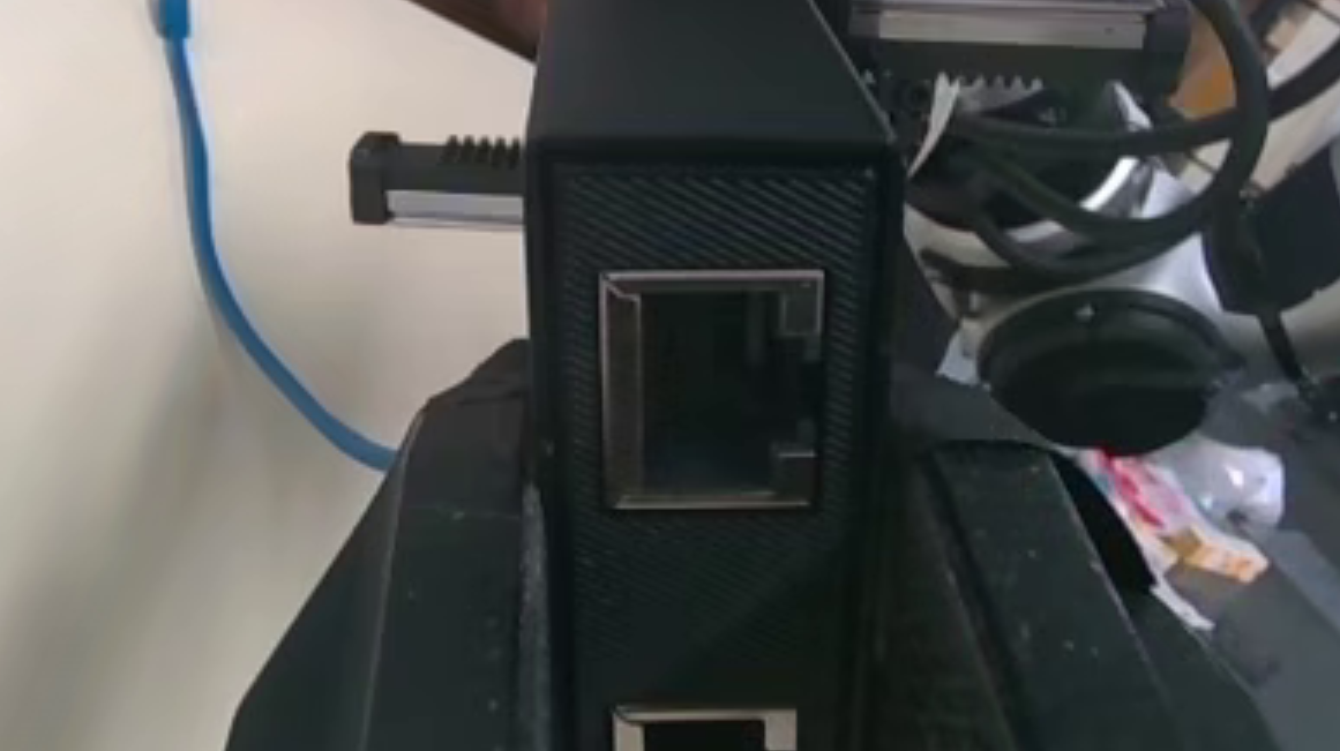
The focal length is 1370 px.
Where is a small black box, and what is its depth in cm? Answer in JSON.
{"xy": [708, 212], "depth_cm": 7.7}
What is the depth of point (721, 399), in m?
0.079
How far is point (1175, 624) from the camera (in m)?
0.065
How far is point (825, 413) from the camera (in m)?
0.078
